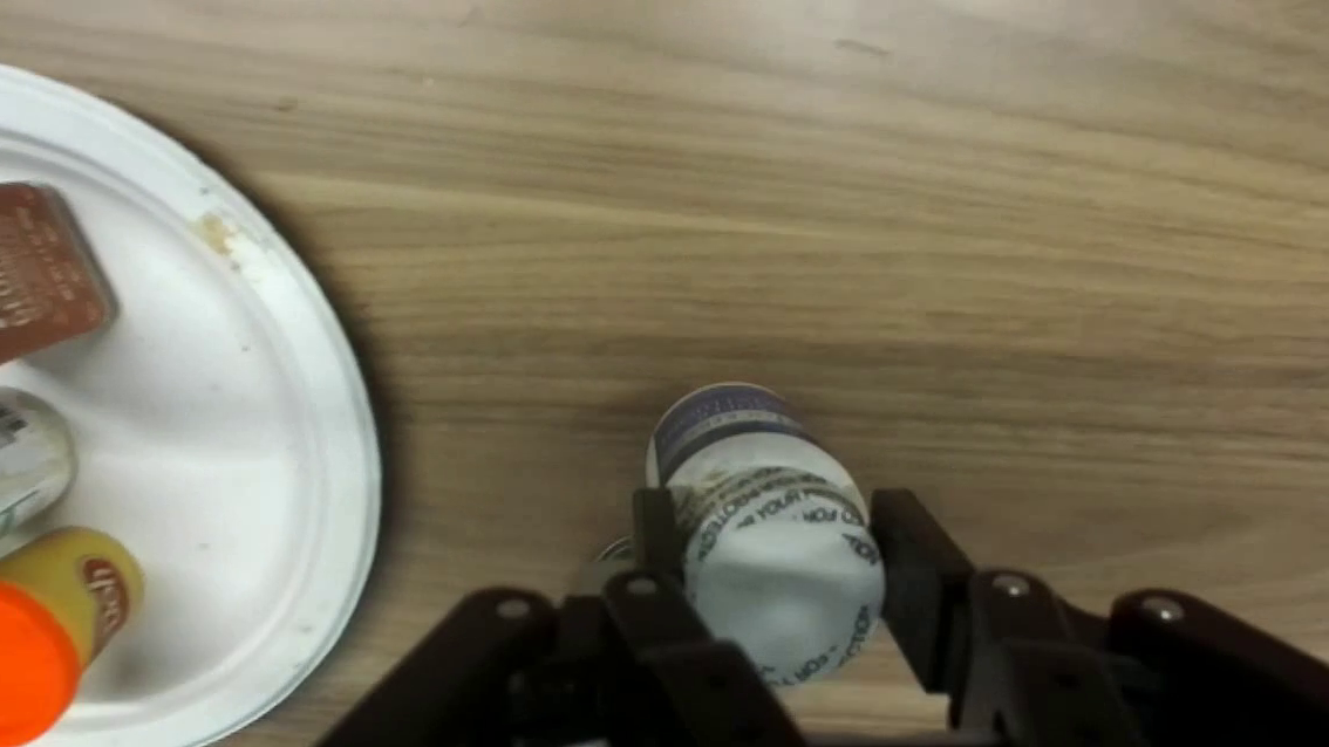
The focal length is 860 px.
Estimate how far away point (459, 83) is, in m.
0.24
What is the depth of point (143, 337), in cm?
25.5
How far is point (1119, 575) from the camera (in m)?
0.29
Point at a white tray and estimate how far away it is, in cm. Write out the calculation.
Location: (208, 396)
Edge pixels: (78, 90), (203, 744)
Size in pixels = √((203 − 78)² + (744 − 90)²) = 666 px
Physical size ≈ 19.9 cm
Distance from the camera = focal length × physical size ÷ size in pixels = 860 × 19.9 ÷ 666 = 25.7 cm
